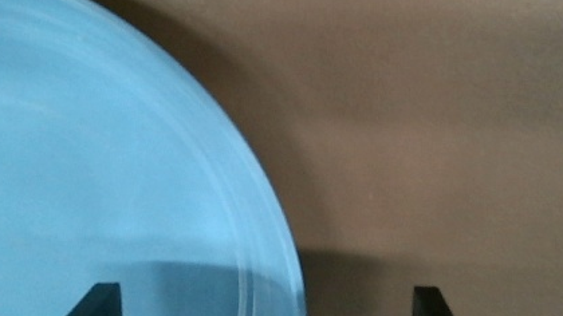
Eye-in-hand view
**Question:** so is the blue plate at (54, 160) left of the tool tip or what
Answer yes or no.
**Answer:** yes

